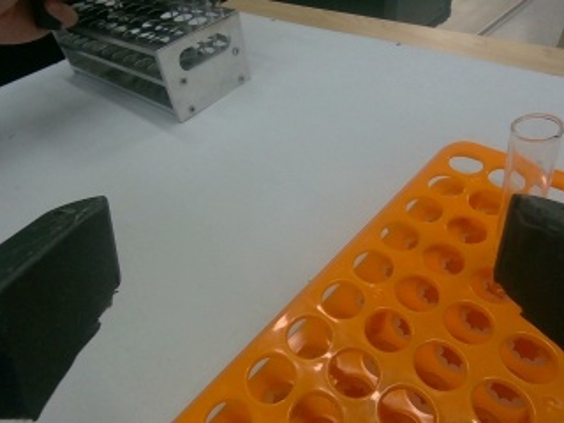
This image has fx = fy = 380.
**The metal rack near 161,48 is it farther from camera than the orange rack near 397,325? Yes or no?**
yes

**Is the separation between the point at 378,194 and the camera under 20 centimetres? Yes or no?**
no

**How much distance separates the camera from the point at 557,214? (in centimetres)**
The depth is 7.3 centimetres.

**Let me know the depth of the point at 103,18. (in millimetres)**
Maybe 415 millimetres.

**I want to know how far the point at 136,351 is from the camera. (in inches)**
About 8.5 inches.

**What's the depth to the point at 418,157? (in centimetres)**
Somewhere near 29.7 centimetres.

